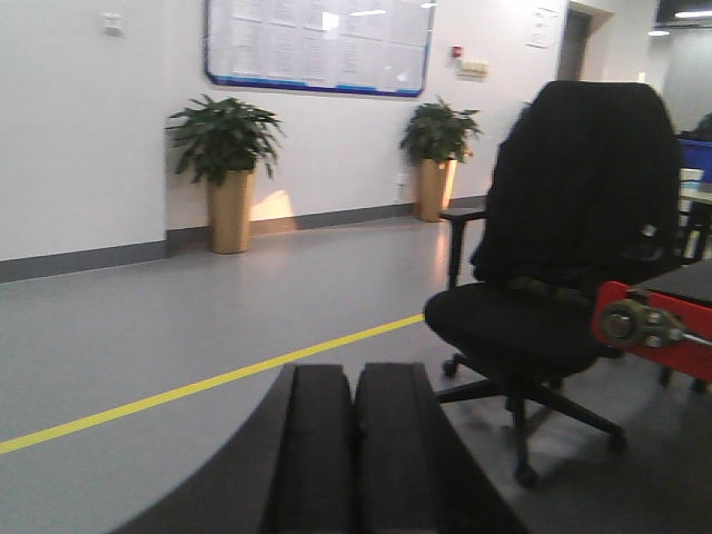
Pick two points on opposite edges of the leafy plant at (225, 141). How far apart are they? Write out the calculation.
Physical size ≈ 62.0 cm
Edges: (173, 134), (275, 149)
Size in the image = √((275 − 173)² + (149 − 134)²) = 103 px
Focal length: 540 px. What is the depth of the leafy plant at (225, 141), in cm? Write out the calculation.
Distance from the camera = focal length × physical size ÷ size in the image = 540 × 62.0 ÷ 103 = 325.0 cm
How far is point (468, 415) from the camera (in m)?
1.756
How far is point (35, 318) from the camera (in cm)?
224.5
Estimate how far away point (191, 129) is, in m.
3.269
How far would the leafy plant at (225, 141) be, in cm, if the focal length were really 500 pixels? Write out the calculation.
Distance from the camera = focal length × physical size ÷ size in the image = 500 × 62.0 ÷ 103 = 301.0 cm
